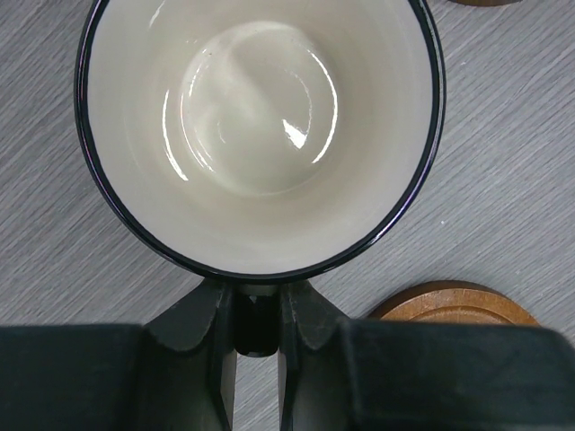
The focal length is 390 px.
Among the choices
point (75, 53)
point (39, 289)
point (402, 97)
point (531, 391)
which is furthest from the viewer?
point (39, 289)

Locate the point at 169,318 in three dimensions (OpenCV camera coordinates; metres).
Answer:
(-0.027, 0.023, 0.085)

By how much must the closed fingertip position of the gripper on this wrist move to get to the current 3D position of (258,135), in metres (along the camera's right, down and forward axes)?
(0.004, -0.041, -0.042)

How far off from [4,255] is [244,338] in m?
0.175

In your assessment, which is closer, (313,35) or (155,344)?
(155,344)

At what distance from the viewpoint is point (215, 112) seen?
4.13 inches

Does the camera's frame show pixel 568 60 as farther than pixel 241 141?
Yes

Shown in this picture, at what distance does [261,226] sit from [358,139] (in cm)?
3.4

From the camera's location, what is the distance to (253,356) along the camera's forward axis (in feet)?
0.372

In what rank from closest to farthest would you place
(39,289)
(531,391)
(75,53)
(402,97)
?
(531,391) → (402,97) → (75,53) → (39,289)

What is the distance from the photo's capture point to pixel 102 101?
91mm

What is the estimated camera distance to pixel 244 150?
0.107 meters

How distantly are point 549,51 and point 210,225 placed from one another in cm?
19.0

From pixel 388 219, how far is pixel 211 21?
6.7 centimetres

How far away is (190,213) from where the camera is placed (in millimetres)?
100

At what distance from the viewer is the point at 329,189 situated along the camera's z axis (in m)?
0.102

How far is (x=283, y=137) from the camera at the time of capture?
10.7 cm

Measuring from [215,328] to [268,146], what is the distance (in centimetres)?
5.1

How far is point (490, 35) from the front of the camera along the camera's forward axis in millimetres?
191

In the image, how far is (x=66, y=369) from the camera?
30mm

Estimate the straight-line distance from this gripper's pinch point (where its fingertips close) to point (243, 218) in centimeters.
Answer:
5.0

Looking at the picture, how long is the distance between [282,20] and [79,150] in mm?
145

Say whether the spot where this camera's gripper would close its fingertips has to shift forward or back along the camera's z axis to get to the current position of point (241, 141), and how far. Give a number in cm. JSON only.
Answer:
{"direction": "back", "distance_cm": 4.2}

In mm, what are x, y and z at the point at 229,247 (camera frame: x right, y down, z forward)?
(-15, 8, 99)

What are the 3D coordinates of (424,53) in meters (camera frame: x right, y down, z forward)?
(0.031, -0.037, 0.091)

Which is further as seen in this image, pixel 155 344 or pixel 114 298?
pixel 114 298

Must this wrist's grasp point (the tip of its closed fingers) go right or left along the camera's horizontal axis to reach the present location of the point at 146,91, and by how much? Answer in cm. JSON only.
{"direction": "left", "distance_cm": 2.3}
